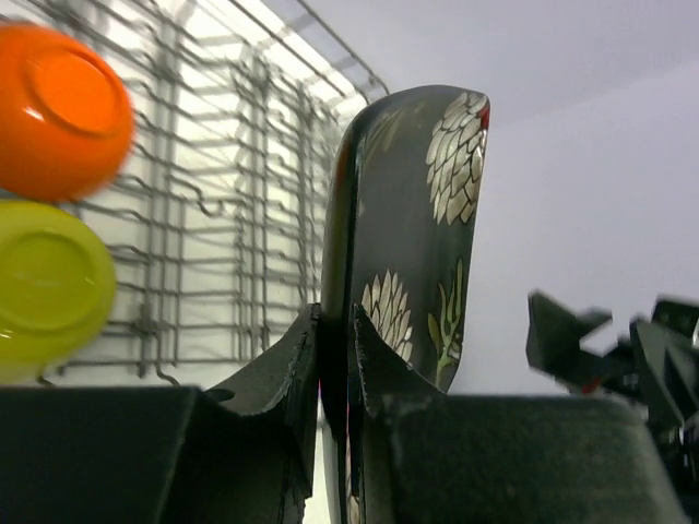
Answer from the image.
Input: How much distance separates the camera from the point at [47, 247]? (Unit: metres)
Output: roughly 0.238 m
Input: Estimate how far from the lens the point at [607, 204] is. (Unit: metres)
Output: roughly 0.768 m
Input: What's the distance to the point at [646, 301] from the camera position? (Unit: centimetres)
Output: roughly 70.8 cm
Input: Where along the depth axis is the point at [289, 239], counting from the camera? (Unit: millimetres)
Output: roughly 504 mm
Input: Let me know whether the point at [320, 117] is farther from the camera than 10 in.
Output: yes
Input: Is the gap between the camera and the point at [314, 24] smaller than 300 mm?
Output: no
